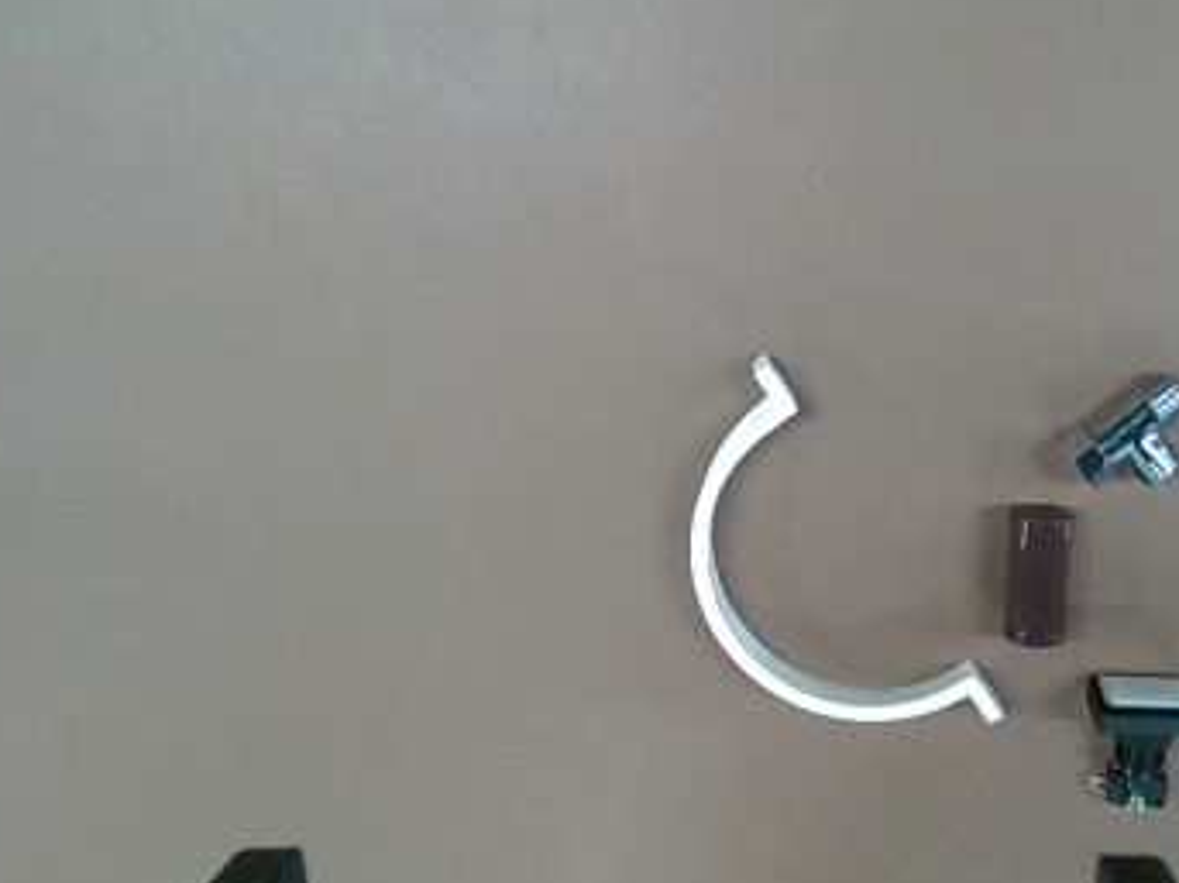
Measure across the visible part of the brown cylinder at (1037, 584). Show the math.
Real size: about 6.5 cm
Endpoints: (1034, 647), (1042, 507)
Size in pixels = sqrt((1042 - 1034)^2 + (647 - 507)^2) = 140 px
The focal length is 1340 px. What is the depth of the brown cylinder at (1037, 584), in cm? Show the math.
Depth = focal length * real size / size in pixels = 1340 * 6.5 / 140 = 62.2 cm
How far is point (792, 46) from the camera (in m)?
0.59
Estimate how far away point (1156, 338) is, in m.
0.60
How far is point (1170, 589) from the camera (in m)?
0.62
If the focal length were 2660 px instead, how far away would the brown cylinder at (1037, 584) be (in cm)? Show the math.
Depth = focal length * real size / size in pixels = 2660 * 6.5 / 140 = 123.5 cm
